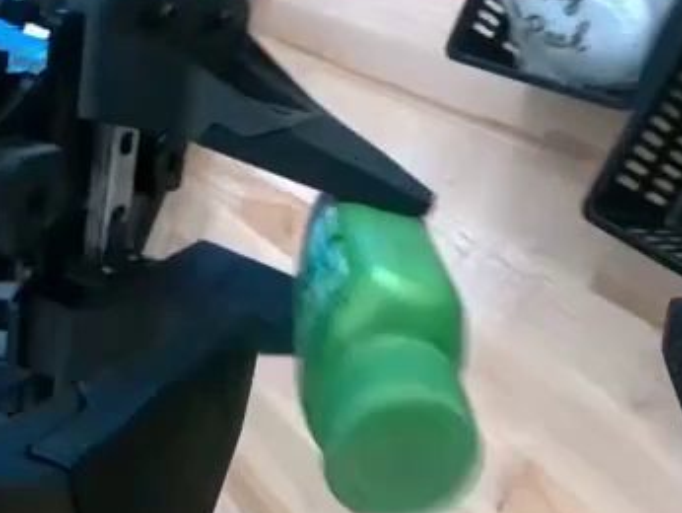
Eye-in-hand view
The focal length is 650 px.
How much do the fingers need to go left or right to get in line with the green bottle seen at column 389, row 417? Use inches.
left 0.6 inches
